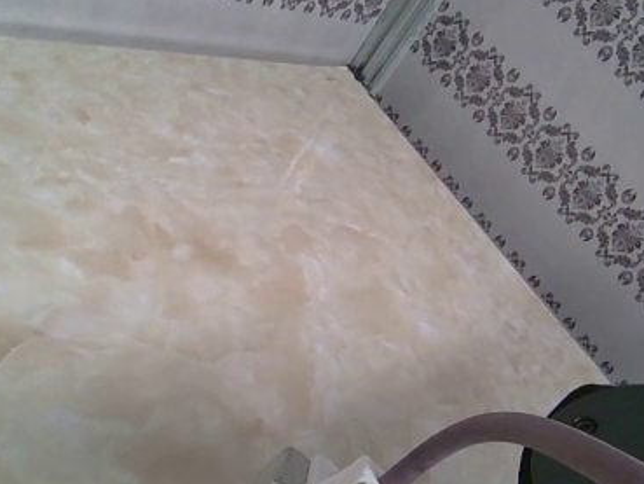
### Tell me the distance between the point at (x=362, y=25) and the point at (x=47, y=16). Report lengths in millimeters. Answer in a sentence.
From the point at (x=362, y=25) to the point at (x=47, y=16) it is 376 mm.

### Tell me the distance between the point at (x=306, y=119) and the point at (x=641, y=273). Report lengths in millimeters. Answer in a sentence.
From the point at (x=306, y=119) to the point at (x=641, y=273) it is 365 mm.

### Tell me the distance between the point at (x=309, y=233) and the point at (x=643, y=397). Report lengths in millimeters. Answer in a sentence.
From the point at (x=309, y=233) to the point at (x=643, y=397) it is 366 mm.

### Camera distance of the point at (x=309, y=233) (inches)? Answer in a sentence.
Seen from the camera, the point at (x=309, y=233) lies at a depth of 21.2 in.

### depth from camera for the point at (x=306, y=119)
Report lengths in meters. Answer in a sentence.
The distance from the camera to the point at (x=306, y=119) is 0.665 m.

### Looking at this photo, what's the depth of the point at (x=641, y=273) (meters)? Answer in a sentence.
The point at (x=641, y=273) is at a depth of 0.689 m.

